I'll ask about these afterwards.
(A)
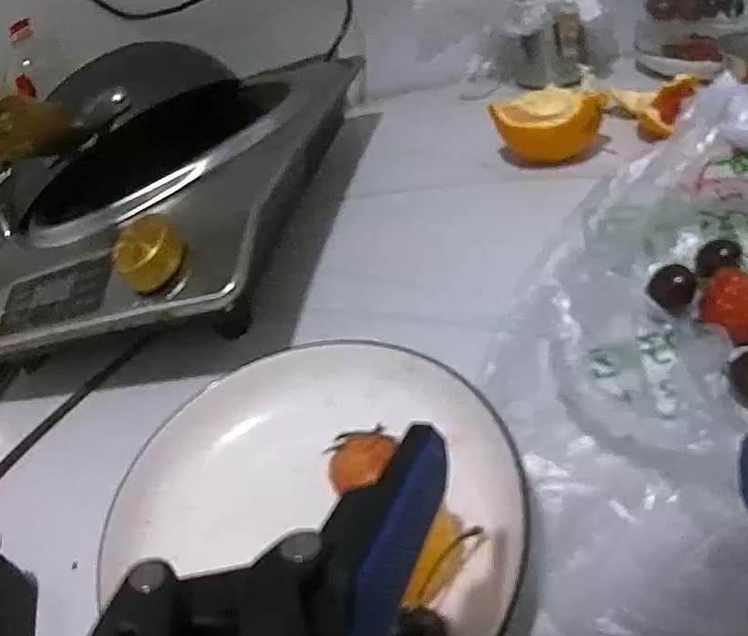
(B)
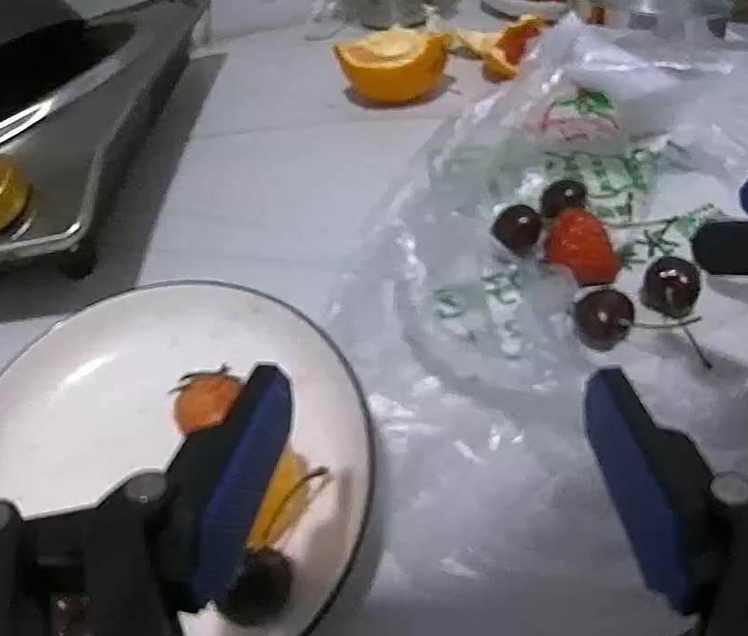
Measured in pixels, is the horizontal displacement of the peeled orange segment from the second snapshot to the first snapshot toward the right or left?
right
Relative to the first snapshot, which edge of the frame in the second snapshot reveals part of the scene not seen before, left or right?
right
